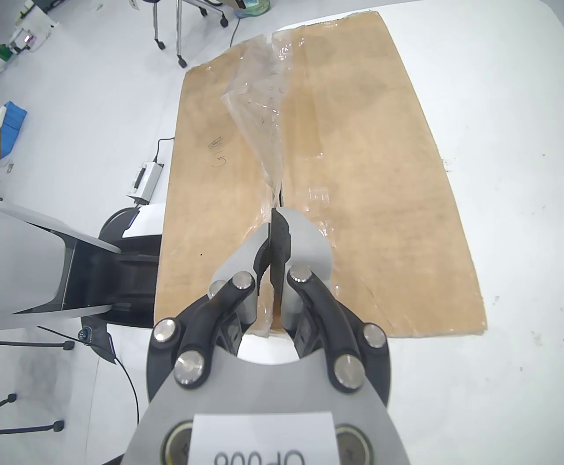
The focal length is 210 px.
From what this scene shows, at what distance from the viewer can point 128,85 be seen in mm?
1724

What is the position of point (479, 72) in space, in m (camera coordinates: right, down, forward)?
(0.169, -0.124, 0.148)

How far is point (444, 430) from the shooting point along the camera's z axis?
0.10 m

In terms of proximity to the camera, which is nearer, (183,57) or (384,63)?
(384,63)

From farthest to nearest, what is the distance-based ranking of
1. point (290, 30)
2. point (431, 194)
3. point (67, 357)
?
point (67, 357) → point (290, 30) → point (431, 194)

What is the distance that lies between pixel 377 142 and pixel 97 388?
1.50 metres

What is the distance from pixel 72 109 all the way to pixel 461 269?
2.87m

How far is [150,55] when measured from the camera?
1772 millimetres

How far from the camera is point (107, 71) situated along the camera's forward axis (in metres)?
1.91

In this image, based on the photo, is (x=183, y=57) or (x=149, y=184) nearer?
(x=149, y=184)

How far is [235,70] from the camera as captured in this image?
0.23m

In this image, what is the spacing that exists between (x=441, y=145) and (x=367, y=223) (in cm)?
8.1

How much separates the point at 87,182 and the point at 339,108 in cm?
190.2

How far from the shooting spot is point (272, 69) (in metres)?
0.21

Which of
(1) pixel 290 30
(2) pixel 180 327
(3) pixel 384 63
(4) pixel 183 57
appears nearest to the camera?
(2) pixel 180 327

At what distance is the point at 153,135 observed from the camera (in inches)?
56.95

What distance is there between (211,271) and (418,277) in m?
0.15

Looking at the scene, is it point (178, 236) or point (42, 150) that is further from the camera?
point (42, 150)

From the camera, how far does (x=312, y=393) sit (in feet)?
0.17

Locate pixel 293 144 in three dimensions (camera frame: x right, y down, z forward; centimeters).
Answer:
(1.9, -7.0, 17.8)

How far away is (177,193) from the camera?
21.1 cm

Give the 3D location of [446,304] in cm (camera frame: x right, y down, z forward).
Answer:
(10.3, 4.6, 11.6)

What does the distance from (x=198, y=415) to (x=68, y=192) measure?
2.10 metres
